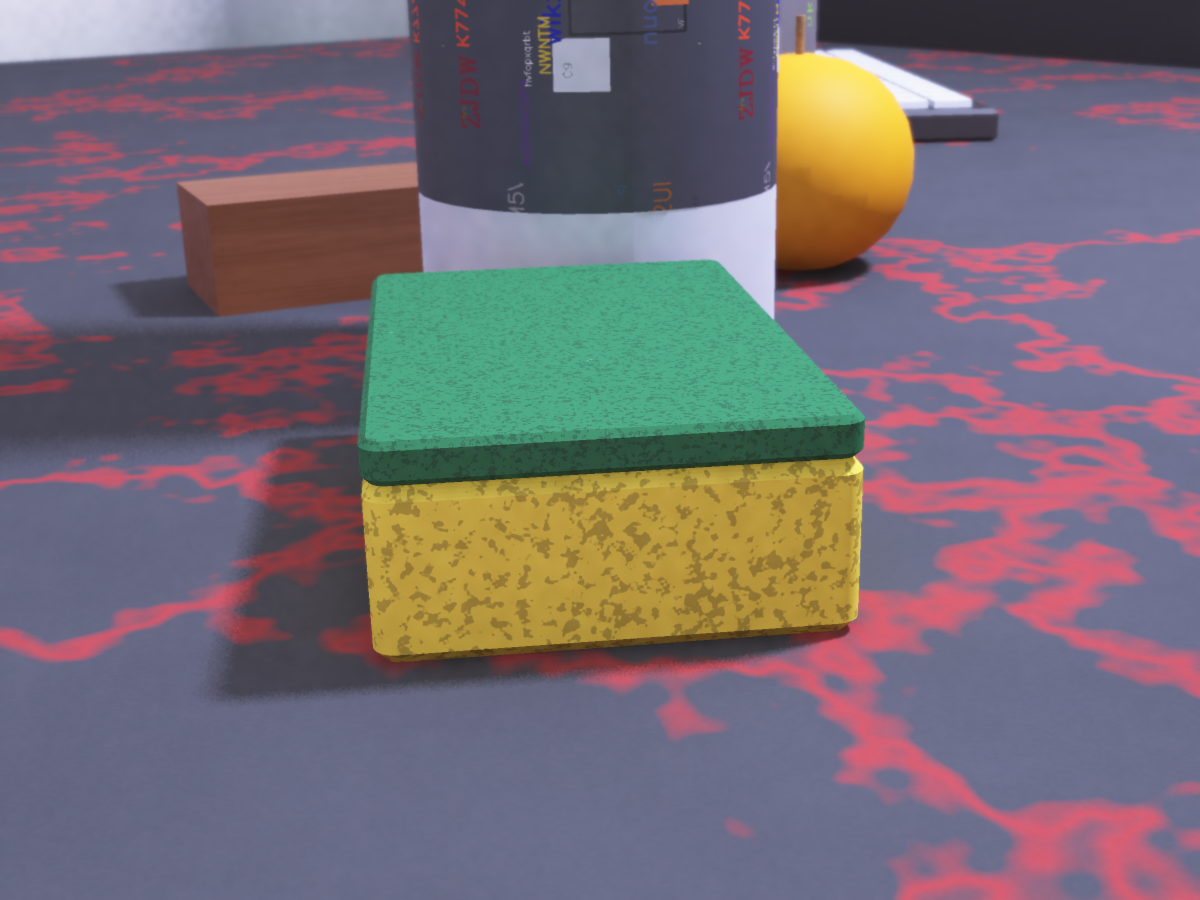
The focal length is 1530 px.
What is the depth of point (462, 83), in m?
0.292
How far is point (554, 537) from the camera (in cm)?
19.8
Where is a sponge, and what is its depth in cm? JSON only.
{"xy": [598, 464], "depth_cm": 19.5}
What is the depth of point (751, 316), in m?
0.249
